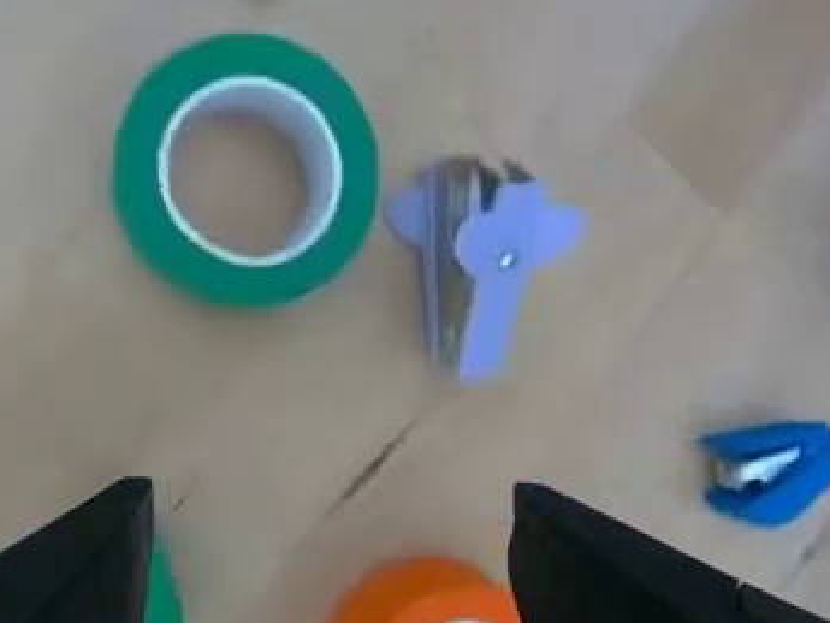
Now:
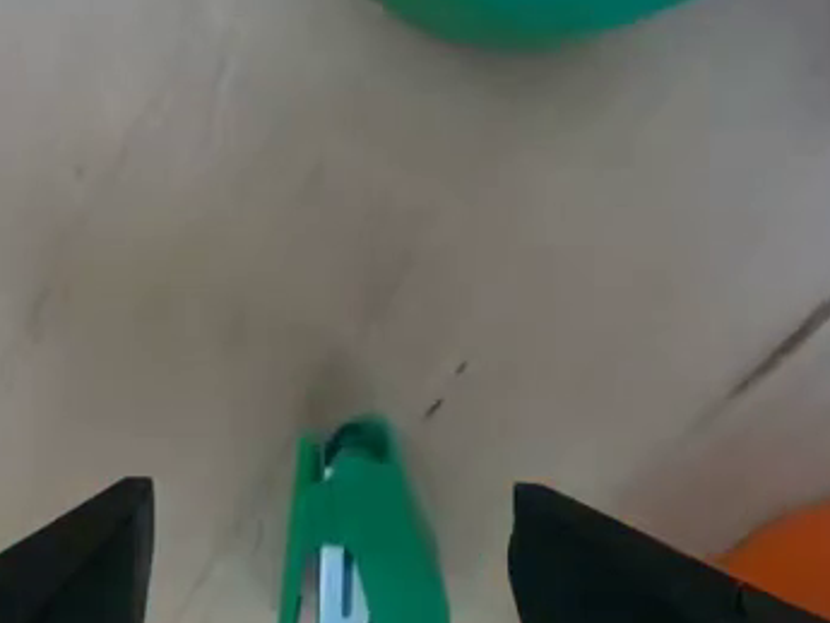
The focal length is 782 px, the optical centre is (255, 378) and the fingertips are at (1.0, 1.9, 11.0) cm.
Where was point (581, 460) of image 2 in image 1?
[263, 537]
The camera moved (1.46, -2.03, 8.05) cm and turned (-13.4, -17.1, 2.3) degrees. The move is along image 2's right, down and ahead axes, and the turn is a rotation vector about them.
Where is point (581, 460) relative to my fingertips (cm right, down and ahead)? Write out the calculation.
In image 1: (263, 537)
Lens distortion: small
With the camera's turn undone = (263, 537) rotated by (13.4, 17.1, -2.3) degrees = (506, 349)
Parallax in y = 349 - 460 = -111 px
Pixels from centre = 349 - 378 = -29 px
Depth = (focal length * move down - pixels from centre * move ahead) / parallax = (782 * (-2.03) - (-29) * 8.05) / (-111) = (-1587.46 - (-233.45)) / (-111) = -1354.01 / (-111) = 12.2 cm
Right of the camera = (x - centre x) * depth / focal length = (581 - 255) * 12.2 / 782 = 5.1 cm
Down from the camera = (y - centre y) * depth / focal length = (460 - 378) * 12.2 / 782 = 1.3 cm
Offset = (right, down, depth) - fingertips = (5.1, 1.3, 12.2) - (1.0, 1.9, 11.0) = (4.1, -0.6, 1.2) cm
Between the fingers? maybe
